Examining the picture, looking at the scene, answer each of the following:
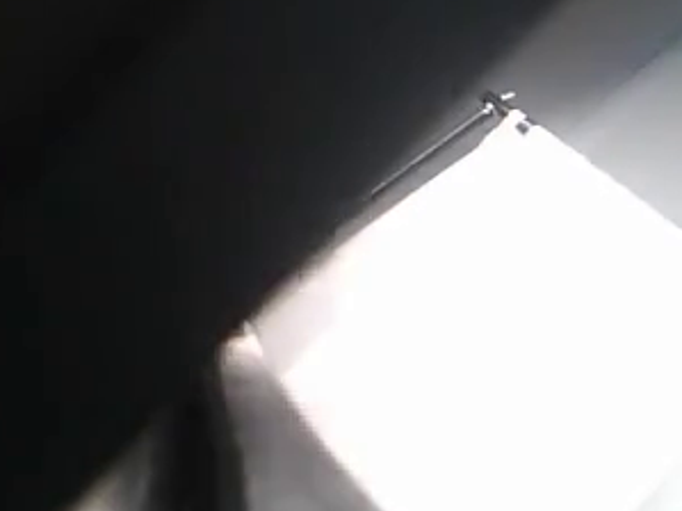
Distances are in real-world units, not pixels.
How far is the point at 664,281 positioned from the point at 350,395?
1.172ft

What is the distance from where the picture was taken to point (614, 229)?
133.0 centimetres

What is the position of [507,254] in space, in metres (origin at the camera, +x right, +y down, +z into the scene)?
(0.190, -0.004, 1.351)

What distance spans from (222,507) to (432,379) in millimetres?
1208

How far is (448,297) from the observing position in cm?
134.2

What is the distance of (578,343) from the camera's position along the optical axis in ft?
4.114

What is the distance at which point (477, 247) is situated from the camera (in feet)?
4.505

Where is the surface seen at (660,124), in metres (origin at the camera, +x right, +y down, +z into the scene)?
(0.450, -0.191, 1.676)

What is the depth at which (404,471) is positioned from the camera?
122.8cm

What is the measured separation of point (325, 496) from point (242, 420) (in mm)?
12

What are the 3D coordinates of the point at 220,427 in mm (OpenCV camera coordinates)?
(-10, 14, 94)

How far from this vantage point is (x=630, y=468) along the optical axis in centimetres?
115.7

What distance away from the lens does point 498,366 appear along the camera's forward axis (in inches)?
49.80

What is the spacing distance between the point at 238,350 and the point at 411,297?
1.256 m

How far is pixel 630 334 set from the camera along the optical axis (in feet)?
4.083

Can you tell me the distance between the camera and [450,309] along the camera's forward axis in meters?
1.330

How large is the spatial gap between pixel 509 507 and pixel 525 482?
0.098 ft
